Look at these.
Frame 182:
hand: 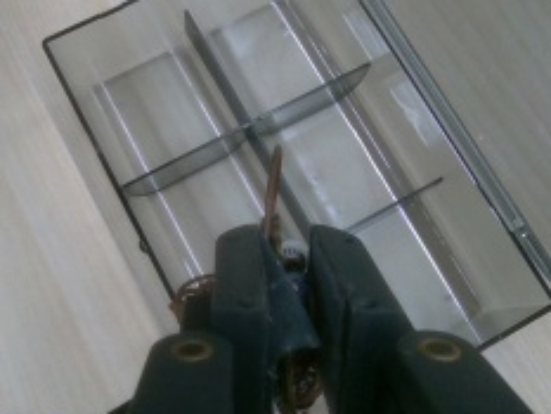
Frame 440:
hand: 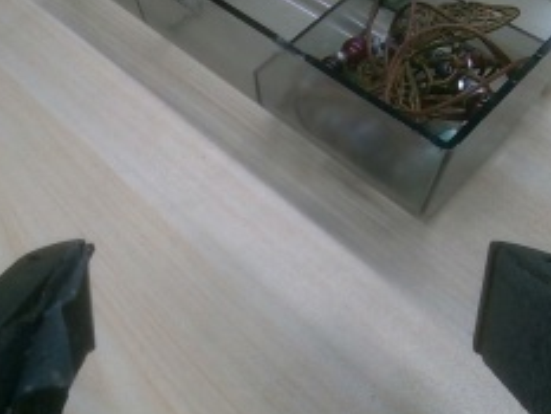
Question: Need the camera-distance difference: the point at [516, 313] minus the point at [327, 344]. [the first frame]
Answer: 119 mm

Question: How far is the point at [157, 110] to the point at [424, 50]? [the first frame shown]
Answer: 132 mm

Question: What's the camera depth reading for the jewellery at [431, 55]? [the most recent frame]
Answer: 157 mm

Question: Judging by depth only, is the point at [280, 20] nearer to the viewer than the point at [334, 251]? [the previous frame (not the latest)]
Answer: no

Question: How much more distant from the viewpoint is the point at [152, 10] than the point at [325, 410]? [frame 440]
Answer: 51 mm

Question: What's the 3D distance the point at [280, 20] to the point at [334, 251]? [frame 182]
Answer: 188 mm

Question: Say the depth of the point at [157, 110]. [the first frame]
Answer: 240 mm

